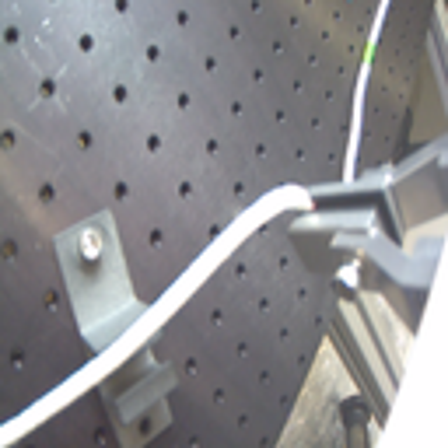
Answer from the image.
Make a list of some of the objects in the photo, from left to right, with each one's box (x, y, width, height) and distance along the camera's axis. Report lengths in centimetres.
1. grey metal bracket: [52, 210, 126, 238], 14.9 cm
2. silver screw: [80, 228, 22, 34], 14.7 cm

